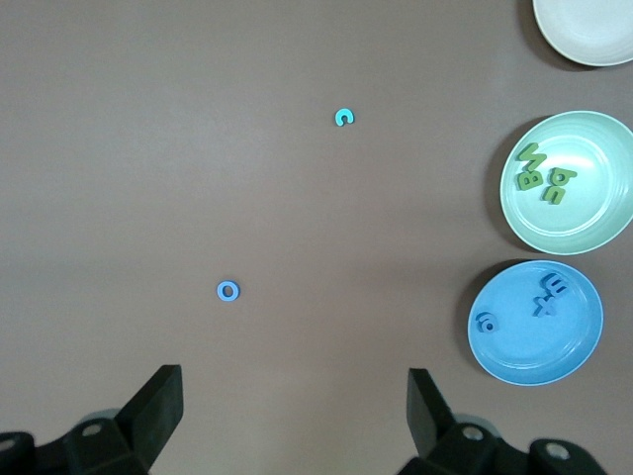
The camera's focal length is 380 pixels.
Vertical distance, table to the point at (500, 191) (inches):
1.1
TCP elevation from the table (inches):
16.4
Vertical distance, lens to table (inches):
22.3
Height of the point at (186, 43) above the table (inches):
0.0
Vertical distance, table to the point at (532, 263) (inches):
0.9
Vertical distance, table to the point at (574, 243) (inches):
0.7
